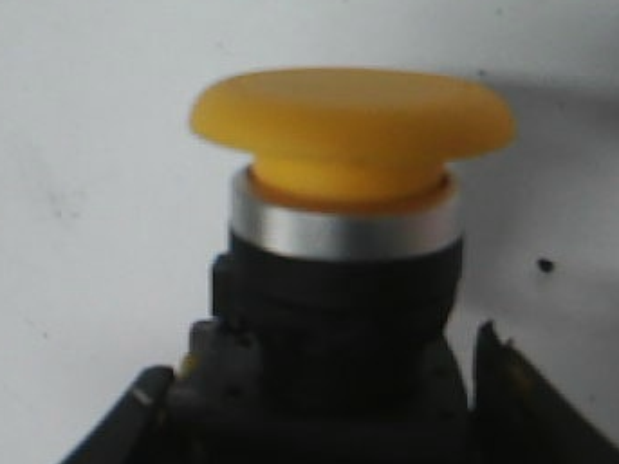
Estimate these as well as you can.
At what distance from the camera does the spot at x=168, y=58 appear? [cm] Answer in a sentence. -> Along the camera's viewing axis, the spot at x=168, y=58 is 17.5 centimeters out.
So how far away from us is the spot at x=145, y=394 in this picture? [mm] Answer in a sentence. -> The spot at x=145, y=394 appears at a camera distance of 98 millimeters.
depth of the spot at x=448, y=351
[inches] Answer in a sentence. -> The spot at x=448, y=351 appears at a camera distance of 4.3 inches.
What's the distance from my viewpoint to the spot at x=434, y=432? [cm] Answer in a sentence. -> The range from the camera to the spot at x=434, y=432 is 9.6 centimeters.
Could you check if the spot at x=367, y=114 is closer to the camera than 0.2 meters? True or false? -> true
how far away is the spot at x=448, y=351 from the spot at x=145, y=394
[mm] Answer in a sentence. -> The 3D distance between the spot at x=145, y=394 and the spot at x=448, y=351 comes to 37 millimeters.
